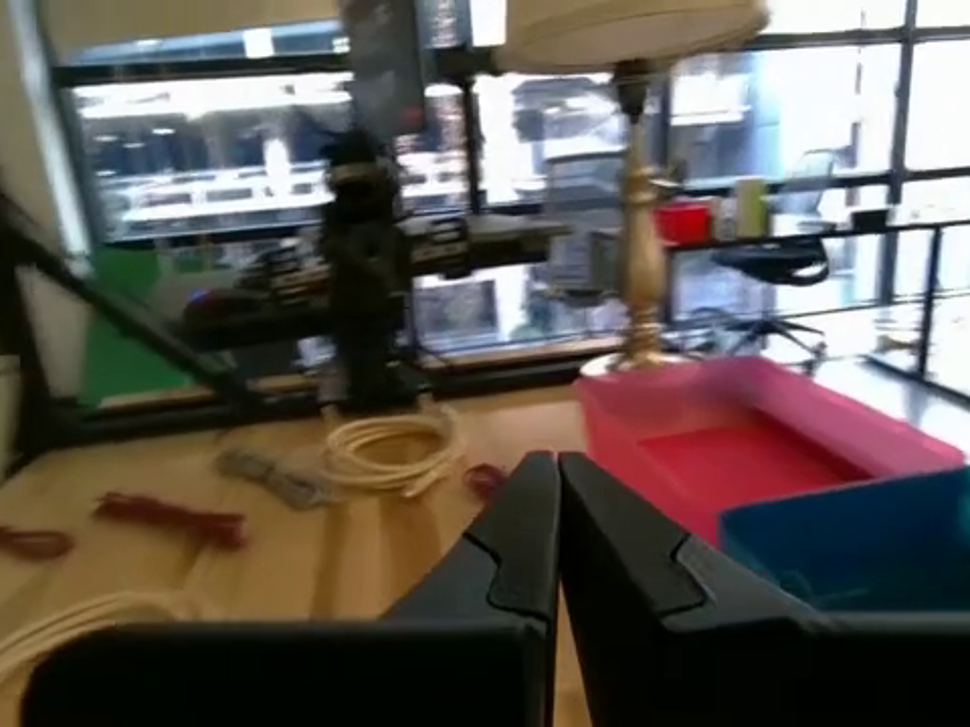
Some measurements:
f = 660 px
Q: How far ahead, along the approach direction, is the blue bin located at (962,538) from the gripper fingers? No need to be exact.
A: Roughly 231 millimetres
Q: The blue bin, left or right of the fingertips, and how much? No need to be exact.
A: Right by 264 millimetres
